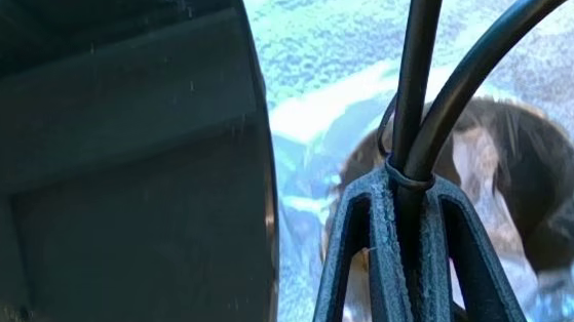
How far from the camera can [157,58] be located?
36.3cm

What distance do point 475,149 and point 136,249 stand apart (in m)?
0.279

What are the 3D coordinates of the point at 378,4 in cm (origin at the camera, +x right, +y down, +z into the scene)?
(10.8, -18.0, 79.8)

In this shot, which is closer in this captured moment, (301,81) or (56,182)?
(56,182)

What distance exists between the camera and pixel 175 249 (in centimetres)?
33.8

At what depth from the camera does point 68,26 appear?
380 mm

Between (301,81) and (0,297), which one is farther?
(301,81)

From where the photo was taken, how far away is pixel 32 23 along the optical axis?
385mm

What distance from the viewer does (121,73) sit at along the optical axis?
1.204ft

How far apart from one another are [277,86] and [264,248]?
19.41 inches

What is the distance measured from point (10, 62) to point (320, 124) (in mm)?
193

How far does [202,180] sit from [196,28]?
3.18 inches

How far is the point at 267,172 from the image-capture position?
0.331 meters

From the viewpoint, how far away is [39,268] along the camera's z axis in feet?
1.169

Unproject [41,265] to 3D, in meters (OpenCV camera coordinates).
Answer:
(-0.127, 0.055, 0.356)

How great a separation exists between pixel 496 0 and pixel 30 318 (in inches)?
24.66

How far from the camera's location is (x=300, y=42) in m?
0.804

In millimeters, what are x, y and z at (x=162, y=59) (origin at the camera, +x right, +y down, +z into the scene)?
(-64, -51, 362)

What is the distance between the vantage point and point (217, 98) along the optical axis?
13.72 inches

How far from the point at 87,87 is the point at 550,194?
1.031 ft
